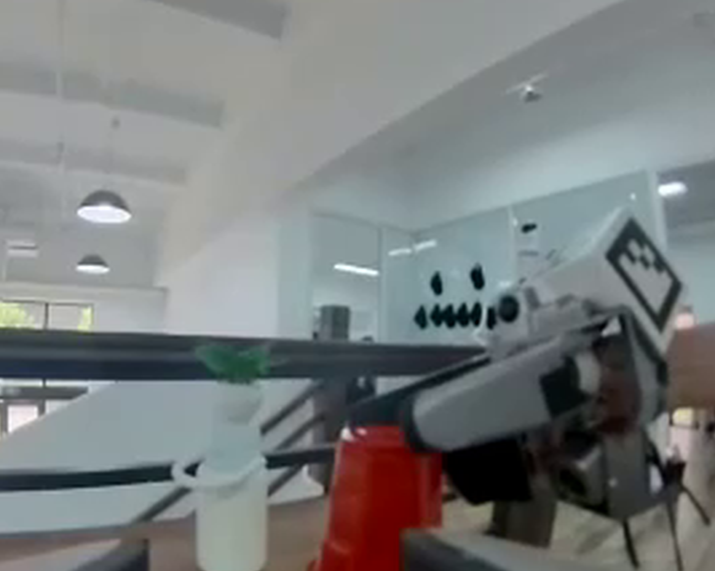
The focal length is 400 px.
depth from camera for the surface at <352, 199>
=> 4.225 m
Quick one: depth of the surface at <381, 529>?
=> 0.141 m
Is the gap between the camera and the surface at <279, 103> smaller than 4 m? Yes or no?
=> yes
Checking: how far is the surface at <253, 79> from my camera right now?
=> 3.860 m
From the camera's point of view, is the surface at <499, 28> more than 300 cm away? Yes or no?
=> no
